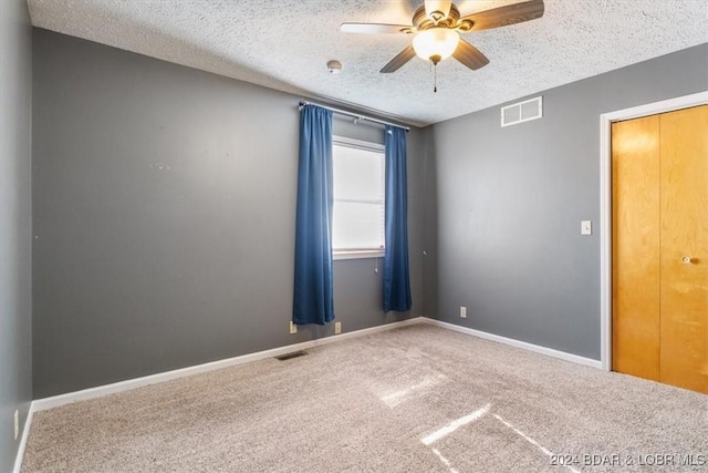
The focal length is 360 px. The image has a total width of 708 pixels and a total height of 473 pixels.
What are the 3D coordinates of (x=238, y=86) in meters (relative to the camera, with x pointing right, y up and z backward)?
(-1.08, 1.40, -3.36)

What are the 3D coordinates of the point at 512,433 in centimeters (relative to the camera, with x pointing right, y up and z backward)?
(95, -117, -214)

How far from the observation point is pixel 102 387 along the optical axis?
2656mm

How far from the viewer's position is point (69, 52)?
102 inches

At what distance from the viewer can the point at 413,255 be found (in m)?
4.79

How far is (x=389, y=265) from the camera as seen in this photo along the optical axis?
14.3 feet

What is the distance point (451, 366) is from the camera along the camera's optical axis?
3240 millimetres

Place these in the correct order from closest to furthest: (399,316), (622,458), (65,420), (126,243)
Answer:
(622,458), (65,420), (126,243), (399,316)

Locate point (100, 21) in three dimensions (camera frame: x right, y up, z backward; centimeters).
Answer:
(-172, 146, -243)

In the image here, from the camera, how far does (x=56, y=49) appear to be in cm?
255

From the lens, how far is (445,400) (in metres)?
2.56

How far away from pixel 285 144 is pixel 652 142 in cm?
322

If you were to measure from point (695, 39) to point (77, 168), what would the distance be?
180 inches

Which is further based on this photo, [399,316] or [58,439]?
[399,316]

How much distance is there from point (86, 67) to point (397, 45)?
2315mm

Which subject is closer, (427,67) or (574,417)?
(574,417)

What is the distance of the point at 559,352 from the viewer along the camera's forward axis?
11.4ft

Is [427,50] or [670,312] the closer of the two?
[427,50]

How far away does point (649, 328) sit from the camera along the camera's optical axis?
2.98 meters

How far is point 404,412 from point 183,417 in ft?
4.77

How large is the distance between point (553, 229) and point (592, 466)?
225 centimetres

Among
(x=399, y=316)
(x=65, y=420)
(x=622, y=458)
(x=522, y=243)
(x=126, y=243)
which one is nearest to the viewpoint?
(x=622, y=458)

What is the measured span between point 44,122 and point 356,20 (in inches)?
89.2
